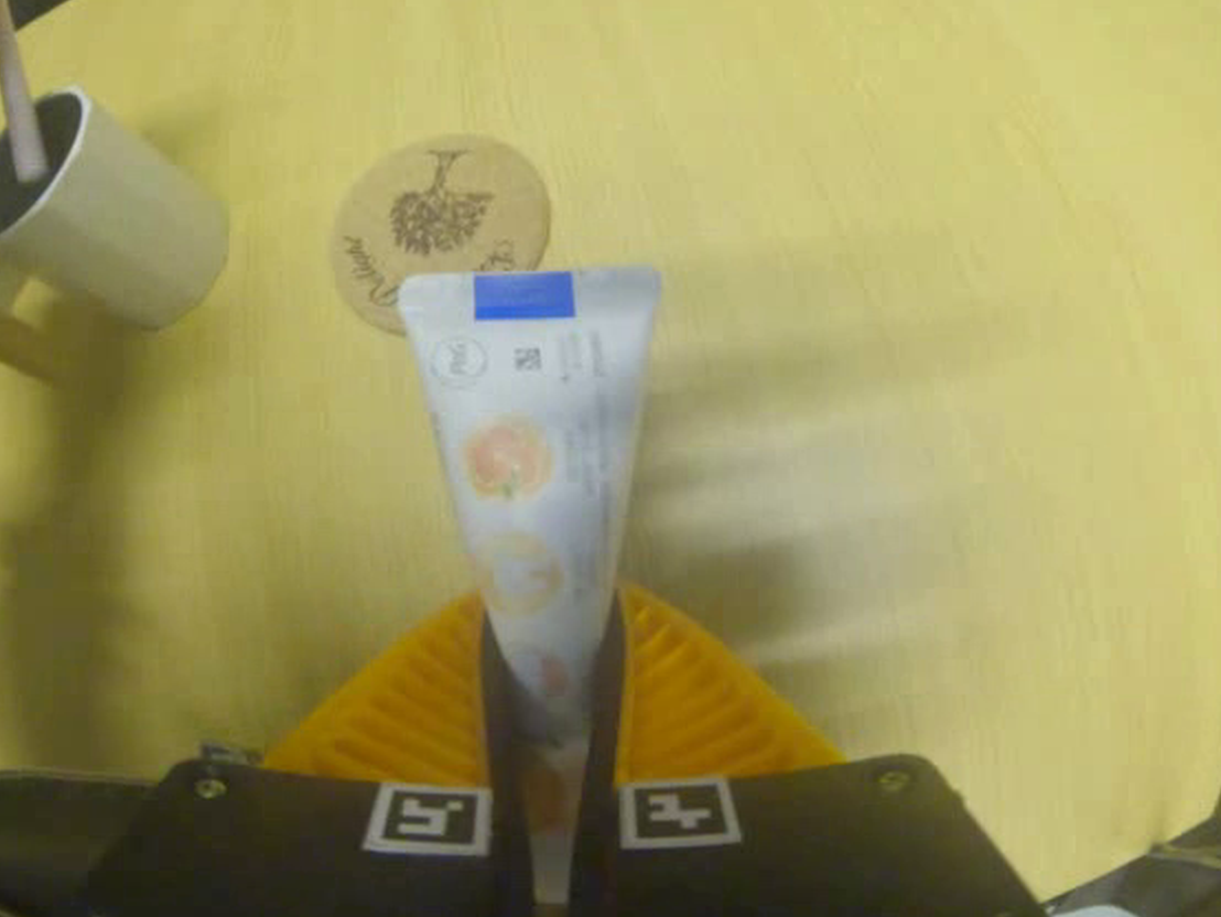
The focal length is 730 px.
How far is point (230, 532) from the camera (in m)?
0.22
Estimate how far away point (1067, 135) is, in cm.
22.5
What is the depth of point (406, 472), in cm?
22.0
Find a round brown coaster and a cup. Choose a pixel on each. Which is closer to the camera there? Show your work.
Round brown coaster: pixel (444, 208), depth ≈ 25.2 cm
Cup: pixel (111, 230), depth ≈ 21.1 cm
Comparison: 21.1 < 25.2
Closer to the camera: cup
